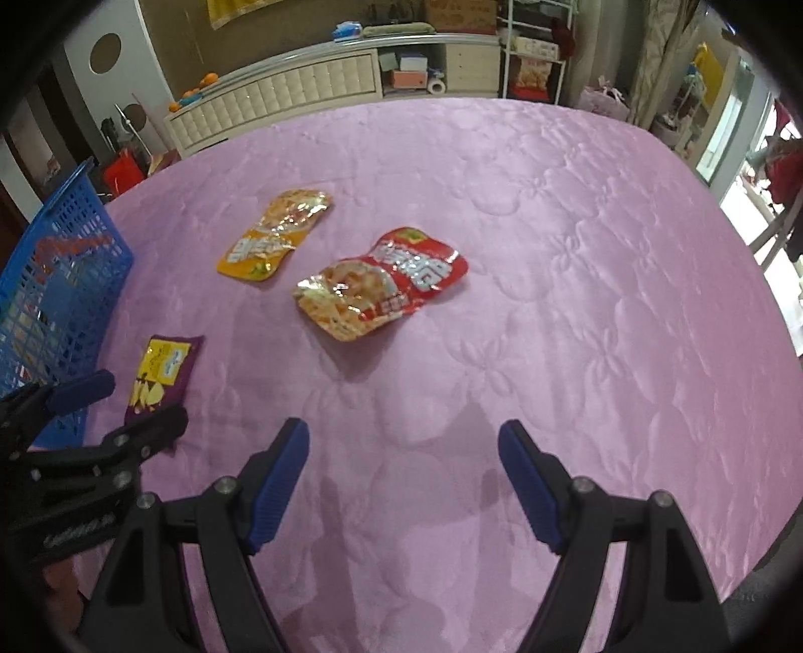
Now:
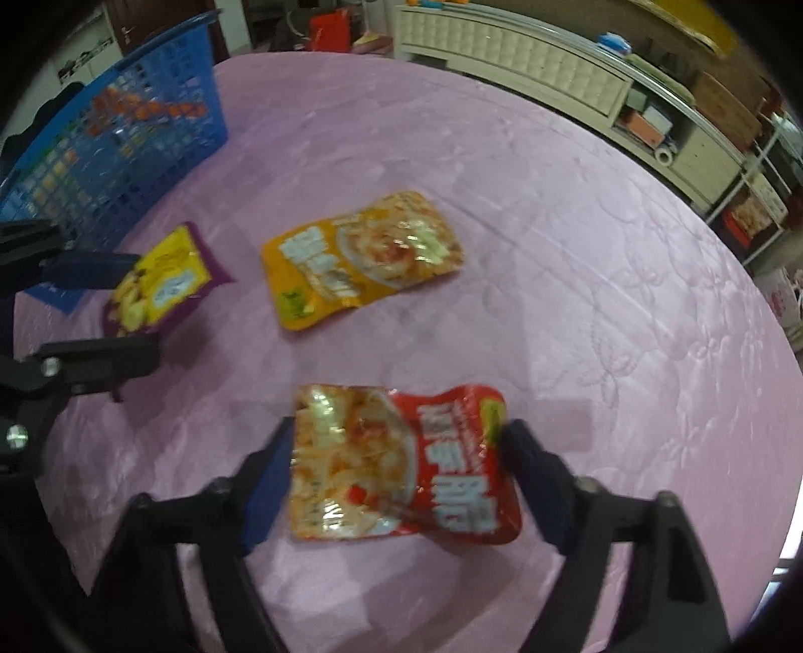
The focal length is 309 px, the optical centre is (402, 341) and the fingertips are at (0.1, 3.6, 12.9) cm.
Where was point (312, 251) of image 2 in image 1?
[249, 246]
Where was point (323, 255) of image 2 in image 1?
[257, 242]
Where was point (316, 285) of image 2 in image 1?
[264, 255]
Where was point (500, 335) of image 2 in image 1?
[378, 210]
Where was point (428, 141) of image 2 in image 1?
[270, 170]
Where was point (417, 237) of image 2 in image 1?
[303, 203]
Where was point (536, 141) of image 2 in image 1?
[331, 130]
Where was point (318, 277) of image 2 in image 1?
[263, 251]
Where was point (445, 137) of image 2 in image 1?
[278, 162]
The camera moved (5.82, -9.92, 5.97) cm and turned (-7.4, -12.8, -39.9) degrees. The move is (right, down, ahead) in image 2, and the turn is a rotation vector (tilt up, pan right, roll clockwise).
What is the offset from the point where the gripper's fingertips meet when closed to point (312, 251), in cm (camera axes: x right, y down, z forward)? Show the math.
In image 1: (249, 246)
Lens distortion: large, but it mostly cancels out here
Corrected for the turn = (249, 246) rotated by (7.4, 12.8, 39.9) degrees = (423, 154)
Disparity in x = 423 − 312 = 111 px
Pixels from centre = 423 − 402 = 21 px
Depth = (focal length × move right − pixels from centre × move ahead) / disparity = (309 × 5.82 − 21 × 5.97) / 111 = (1798.38 − 125.37) / 111 = 1673.01 / 111 = 15.1 cm
Right of the camera ≈ -4.7 cm
Down from the camera ≈ -4.7 cm
Offset = (right, down, depth) − fingertips = (-4.7, -4.7, 15.1) − (0.1, 3.6, 12.9) = (-4.8, -8.3, 2.2) cm
If I closed now, would that point be between the fingertips? no
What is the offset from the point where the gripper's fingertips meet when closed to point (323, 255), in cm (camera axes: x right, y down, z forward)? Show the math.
In image 1: (257, 242)
Lens distortion: large, but it mostly cancels out here
Corrected for the turn = (257, 242) rotated by (7.4, 12.8, 39.9) degrees = (432, 155)
Disparity in x = 432 − 323 = 109 px
Pixels from centre = 432 − 402 = 30 px
Depth = (focal length × move right − pixels from centre × move ahead) / disparity = (309 × 5.82 − 30 × 5.97) / 109 = (1798.38 − 179.1) / 109 = 1619.28 / 109 = 14.9 cm
Right of the camera ≈ -4.0 cm
Down from the camera ≈ -4.3 cm
Offset = (right, down, depth) − fingertips = (-4.0, -4.3, 14.9) − (0.1, 3.6, 12.9) = (-4.1, -7.9, 2.0) cm
If I closed now, would that point be between the fingertips? no
